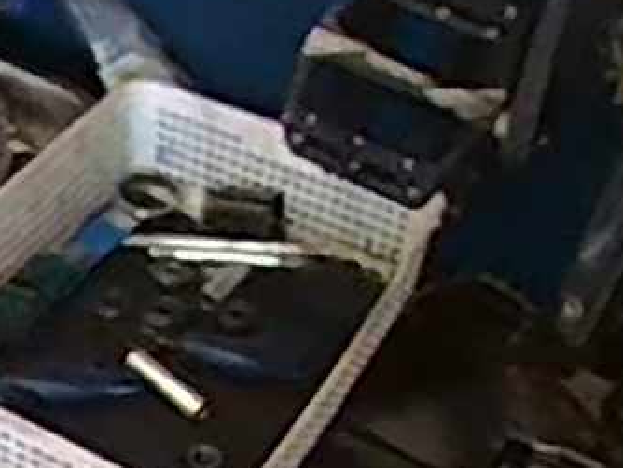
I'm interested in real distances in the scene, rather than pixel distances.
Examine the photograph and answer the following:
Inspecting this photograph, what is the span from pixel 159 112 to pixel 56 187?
0.093 metres

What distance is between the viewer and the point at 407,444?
91.2 cm

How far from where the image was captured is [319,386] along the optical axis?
0.844 metres

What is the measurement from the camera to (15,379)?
839mm

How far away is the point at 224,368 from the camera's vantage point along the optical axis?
869 mm

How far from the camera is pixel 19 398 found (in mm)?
832

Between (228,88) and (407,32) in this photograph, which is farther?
(228,88)

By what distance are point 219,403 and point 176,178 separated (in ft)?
0.720

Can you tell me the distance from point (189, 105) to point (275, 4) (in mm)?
104

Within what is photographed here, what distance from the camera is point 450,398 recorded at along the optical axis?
93.1 centimetres

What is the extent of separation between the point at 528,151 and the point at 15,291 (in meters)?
0.381

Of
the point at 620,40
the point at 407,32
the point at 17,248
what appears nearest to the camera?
the point at 620,40

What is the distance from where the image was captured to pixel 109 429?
0.824 meters

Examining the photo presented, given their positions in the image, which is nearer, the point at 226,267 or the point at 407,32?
the point at 407,32

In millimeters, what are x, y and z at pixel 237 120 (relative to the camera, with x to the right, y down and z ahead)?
(-51, -78, 977)

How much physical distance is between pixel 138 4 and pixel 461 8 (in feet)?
1.198

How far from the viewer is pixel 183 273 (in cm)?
95.2

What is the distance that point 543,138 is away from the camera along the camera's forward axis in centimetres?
63.5

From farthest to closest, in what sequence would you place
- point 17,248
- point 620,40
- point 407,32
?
point 17,248 → point 407,32 → point 620,40

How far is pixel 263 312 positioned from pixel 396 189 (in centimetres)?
27.9

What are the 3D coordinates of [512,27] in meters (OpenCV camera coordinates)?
(0.090, -0.093, 0.661)

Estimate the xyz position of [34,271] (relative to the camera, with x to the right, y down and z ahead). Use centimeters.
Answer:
(-17.9, 2.4, 90.9)
